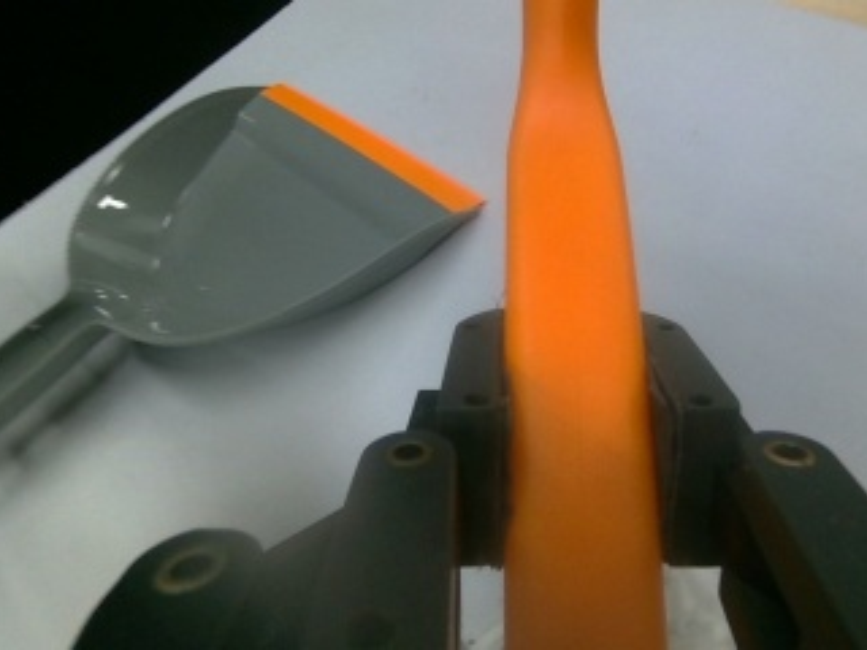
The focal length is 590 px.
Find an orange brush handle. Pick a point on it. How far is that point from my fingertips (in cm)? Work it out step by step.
Where the fingertips would meet: at (560, 358), depth: about 11.2 cm
Orange brush handle: at (583, 556), depth: about 7.6 cm
Ahead = object depth - fingertip depth = 7.6 - 11.2 = -3.6 cm
Right of the fingertips: about 0.0 cm
Down from the fingertips: about 2.4 cm
Total distance = sqrt(ahead^2 + right^2 + down^2) = sqrt((-3.6)^2 + 0.0^2 + 2.4^2) = 4.3 cm
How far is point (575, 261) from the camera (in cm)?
9.5
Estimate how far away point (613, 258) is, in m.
0.096
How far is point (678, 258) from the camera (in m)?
0.233
